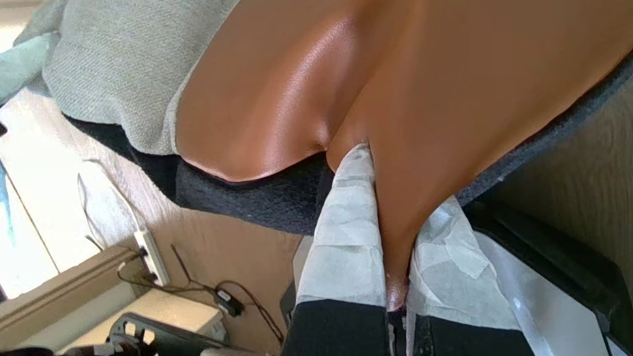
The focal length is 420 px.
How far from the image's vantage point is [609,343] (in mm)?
408

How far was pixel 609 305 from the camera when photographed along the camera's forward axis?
1.335ft

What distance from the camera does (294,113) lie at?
15.2 centimetres

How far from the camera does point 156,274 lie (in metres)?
1.40

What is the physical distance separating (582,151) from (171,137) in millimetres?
573

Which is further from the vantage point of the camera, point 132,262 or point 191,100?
point 132,262

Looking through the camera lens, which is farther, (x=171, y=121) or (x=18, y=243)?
(x=18, y=243)

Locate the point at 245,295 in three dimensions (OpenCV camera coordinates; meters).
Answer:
(-0.202, 0.337, 1.211)

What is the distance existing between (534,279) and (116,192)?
4.440 feet

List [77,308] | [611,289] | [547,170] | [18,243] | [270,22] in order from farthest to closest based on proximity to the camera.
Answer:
[18,243]
[77,308]
[547,170]
[611,289]
[270,22]

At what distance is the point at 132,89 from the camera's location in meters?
0.20

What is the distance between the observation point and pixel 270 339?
121.4 centimetres

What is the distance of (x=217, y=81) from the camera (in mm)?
180

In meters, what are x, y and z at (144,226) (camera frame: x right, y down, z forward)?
(-0.560, 0.159, 1.407)

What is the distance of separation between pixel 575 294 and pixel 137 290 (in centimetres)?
136.6

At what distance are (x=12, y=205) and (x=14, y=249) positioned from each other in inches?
15.29

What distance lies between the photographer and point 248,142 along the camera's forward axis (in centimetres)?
16.3

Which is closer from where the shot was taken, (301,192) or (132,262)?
(301,192)

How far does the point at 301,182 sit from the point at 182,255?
4.114 ft

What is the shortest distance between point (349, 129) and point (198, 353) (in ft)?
2.03

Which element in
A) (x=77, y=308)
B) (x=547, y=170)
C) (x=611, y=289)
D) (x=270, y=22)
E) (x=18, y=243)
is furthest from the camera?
(x=18, y=243)

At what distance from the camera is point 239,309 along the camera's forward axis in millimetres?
1232

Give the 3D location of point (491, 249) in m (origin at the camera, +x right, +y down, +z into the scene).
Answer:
(0.181, 0.074, 0.418)
